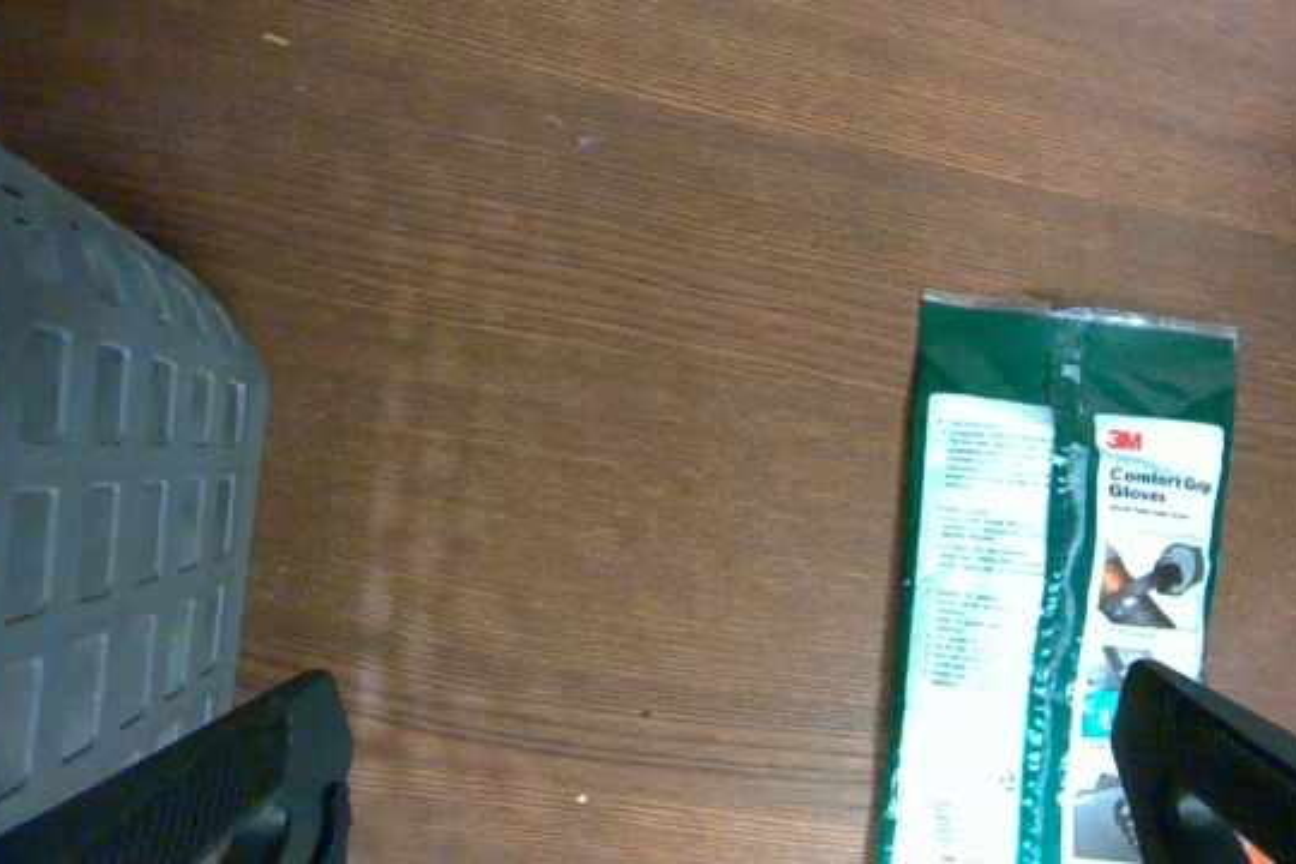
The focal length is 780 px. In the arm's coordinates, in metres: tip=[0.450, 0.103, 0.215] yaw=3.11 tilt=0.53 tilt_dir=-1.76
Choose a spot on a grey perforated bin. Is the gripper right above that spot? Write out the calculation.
Grey perforated bin: at (114, 363)
Where the gripper would land: (682, 553)
Gap right in the picture ≈ -0.151 m
Gap up in the picture ≈ 0.057 m
Picture right, in the arm's axes = (cos(yaw), sin(yaw)) = (cos(3.11), sin(3.11)) = (-1.000, 0.032)
Picture up, in the arm's axes = (-sin(yaw), cos(yaw)) = (-0.032, -1.000)
Move = gap right × picture right + gap up × picture up = -0.151 × (-1.000, 0.032) + 0.057 × (-0.032, -1.000) = (0.149, -0.062) m
New position = tip + move = (0.450, 0.103) + (0.149, -0.062) = (0.599, 0.041) m
Distance to move = √(0.149² + (-0.062)²) = 0.161 m
Lined up (within 0.02 m)? 0.161 ≥ 0.02, so no
